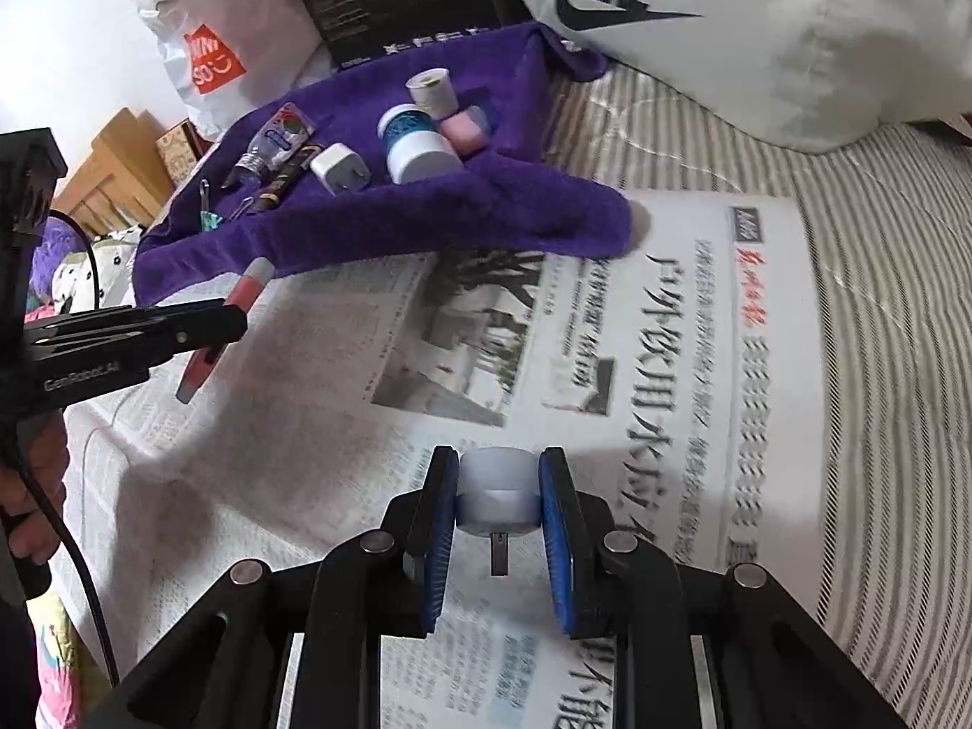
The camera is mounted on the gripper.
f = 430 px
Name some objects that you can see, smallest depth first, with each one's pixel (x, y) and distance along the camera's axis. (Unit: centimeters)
purple towel: [503, 198], 17.1 cm
pink plastic object: [468, 132], 22.4 cm

